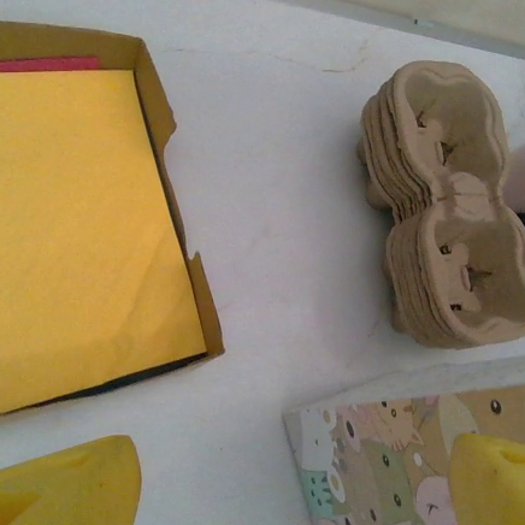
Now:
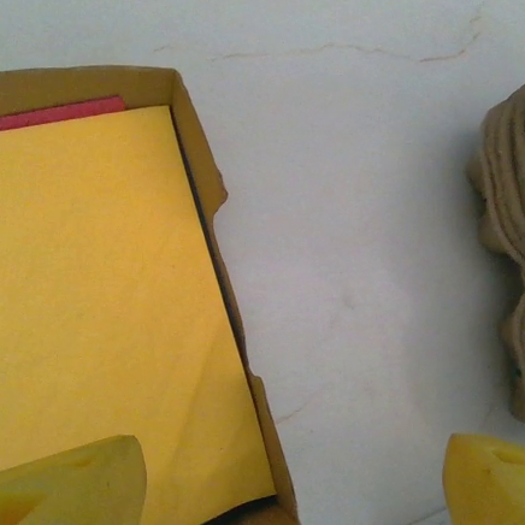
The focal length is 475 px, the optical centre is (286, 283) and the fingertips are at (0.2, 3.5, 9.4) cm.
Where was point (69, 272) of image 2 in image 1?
[48, 182]
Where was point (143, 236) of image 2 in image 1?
[109, 161]
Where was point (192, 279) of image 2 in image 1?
[145, 195]
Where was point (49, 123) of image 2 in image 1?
[37, 71]
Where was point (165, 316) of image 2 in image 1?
[123, 220]
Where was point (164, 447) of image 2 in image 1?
[119, 313]
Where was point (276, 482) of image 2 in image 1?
[206, 338]
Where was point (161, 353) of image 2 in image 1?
[120, 243]
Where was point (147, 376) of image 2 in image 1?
[108, 259]
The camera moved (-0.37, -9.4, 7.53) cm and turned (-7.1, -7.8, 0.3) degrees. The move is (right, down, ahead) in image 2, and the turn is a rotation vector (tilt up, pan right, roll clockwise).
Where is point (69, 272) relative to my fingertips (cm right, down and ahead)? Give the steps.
In image 1: (48, 182)
Lens distortion: small
With the camera's turn undone = (48, 182) rotated by (7.1, 7.8, -0.3) degrees = (117, 127)
Shift in y = 127 - 272 = -145 px
Pixels from centre = 127 - 283 = -156 px
Depth = (focal length · move down - pixels from centre · move ahead) / shift = (475 · (-9.4) - (-156) · 7.53) / (-145) = (-4465 - (-1174.68)) / (-145) = -3290.32 / (-145) = 22.7 cm
Right of the camera = (x - centre x) · depth / focal length = (69 - 286) · 22.7 / 475 = -10.4 cm
Down from the camera = (y - centre y) · depth / focal length = (272 - 283) · 22.7 / 475 = -0.5 cm
Offset = (right, down, depth) - fingertips = (-10.4, -0.5, 22.7) - (0.2, 3.5, 9.4) = (-10.6, -4.0, 13.3) cm
Between the fingers? no
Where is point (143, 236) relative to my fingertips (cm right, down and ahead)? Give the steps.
In image 1: (109, 161)
Lens distortion: small
With the camera's turn undone = (109, 161) rotated by (7.1, 7.8, -0.3) degrees = (173, 103)
Shift in y = 103 - 236 = -133 px
Pixels from centre = 103 - 283 = -180 px
Depth = (focal length · move down - pixels from centre · move ahead) / shift = (475 · (-9.4) - (-180) · 7.53) / (-133) = (-4465 - (-1355.4)) / (-133) = -3109.6 / (-133) = 23.4 cm
Right of the camera = (x - centre x) · depth / focal length = (143 - 286) · 23.4 / 475 = -7.0 cm
Down from the camera = (y - centre y) · depth / focal length = (236 - 283) · 23.4 / 475 = -2.3 cm
Offset = (right, down, depth) - fingertips = (-7.0, -2.3, 23.4) - (0.2, 3.5, 9.4) = (-7.2, -5.8, 14.0) cm
Between the fingers? no
